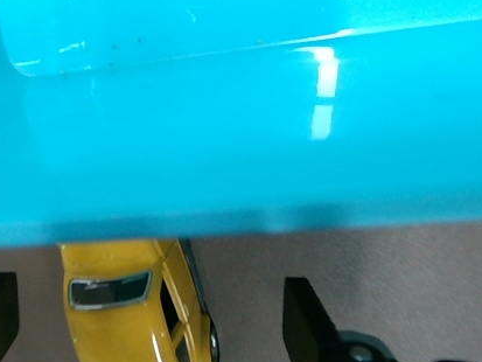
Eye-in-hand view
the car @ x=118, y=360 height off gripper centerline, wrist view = Down: 1.5 cm
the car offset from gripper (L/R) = Left: 1.1 cm
